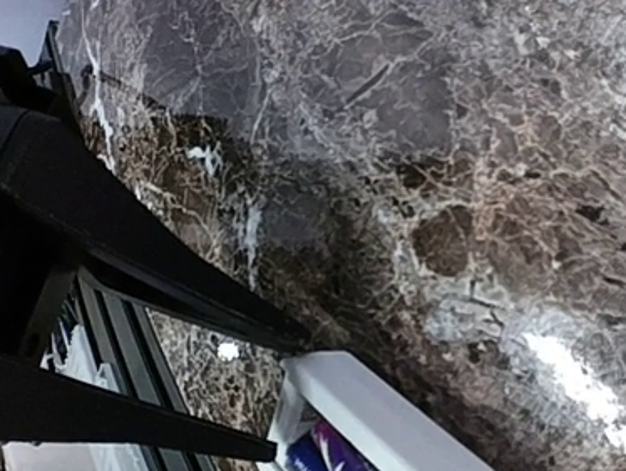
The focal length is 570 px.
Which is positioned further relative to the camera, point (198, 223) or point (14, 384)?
point (198, 223)

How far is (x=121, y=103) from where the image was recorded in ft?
1.01

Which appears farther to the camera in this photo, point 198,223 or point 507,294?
point 198,223

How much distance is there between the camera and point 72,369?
344 mm

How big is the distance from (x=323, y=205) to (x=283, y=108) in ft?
0.13

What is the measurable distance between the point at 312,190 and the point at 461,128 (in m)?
0.05

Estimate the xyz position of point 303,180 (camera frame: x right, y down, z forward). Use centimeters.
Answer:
(-0.3, -1.6, 16.6)

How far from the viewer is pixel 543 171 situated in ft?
0.34

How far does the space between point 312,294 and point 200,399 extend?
81mm

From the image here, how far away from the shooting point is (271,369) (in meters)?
0.17

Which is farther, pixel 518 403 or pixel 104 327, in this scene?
pixel 104 327

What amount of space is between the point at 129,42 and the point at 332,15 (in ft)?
0.62

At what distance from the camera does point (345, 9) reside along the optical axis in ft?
0.52

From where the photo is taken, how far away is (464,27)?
0.12 meters

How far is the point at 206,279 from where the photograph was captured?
0.388ft

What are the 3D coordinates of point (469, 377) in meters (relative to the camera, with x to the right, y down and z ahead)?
(0.033, 0.030, 0.116)

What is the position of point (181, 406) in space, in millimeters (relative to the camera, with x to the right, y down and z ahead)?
(-54, 69, 223)

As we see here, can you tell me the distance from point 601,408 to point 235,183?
0.462 ft

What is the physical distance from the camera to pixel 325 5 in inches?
6.47

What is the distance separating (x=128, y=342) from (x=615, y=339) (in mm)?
235

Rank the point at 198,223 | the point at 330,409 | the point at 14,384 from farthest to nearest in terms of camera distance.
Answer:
the point at 198,223, the point at 330,409, the point at 14,384

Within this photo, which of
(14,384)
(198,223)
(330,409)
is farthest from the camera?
(198,223)

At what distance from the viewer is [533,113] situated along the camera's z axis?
0.354ft
